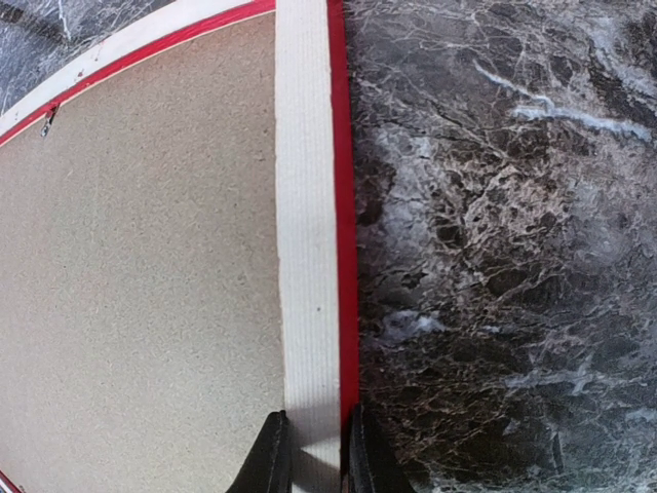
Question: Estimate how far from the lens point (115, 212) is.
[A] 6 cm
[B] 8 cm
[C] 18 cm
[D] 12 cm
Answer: D

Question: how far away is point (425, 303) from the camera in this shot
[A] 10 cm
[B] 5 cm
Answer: A

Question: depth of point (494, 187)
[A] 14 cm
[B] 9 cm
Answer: B

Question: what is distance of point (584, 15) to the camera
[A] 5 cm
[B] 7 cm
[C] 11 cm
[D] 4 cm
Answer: B

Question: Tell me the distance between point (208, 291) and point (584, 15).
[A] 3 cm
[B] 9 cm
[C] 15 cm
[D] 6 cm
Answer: C

